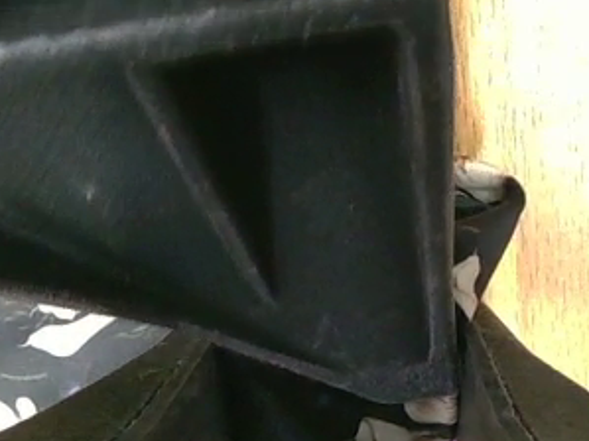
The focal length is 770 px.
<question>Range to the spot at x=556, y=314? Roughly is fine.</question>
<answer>~15 cm</answer>
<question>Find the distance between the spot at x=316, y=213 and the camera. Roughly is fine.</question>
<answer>~7 cm</answer>
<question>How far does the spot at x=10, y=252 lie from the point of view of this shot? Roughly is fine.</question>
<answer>~8 cm</answer>
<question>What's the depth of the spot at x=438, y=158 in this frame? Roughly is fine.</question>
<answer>~7 cm</answer>
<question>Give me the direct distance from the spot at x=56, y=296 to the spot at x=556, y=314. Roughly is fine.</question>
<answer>~10 cm</answer>
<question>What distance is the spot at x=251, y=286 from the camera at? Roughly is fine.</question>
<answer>~8 cm</answer>
